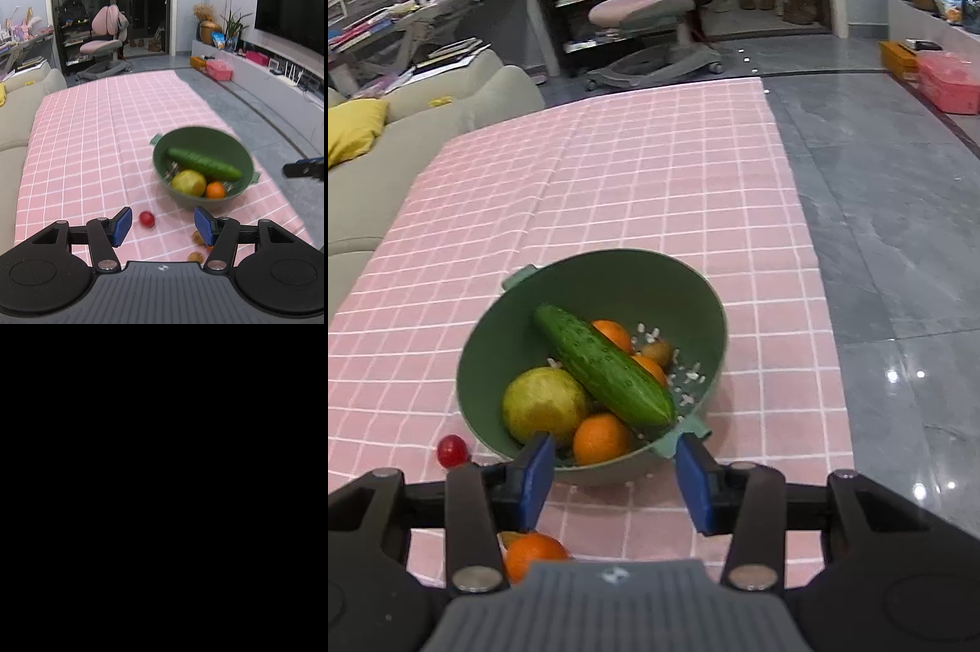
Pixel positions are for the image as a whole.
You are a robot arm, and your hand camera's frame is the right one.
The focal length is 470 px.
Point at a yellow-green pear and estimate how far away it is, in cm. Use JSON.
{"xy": [545, 402], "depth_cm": 32.3}
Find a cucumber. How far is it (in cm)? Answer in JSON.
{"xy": [605, 371], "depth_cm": 31.3}
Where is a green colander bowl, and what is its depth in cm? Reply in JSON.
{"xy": [499, 349], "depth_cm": 37.1}
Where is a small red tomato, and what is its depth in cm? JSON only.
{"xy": [452, 450], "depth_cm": 35.9}
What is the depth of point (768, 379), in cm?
35.7
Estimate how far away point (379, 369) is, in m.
0.48
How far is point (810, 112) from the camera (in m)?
1.50
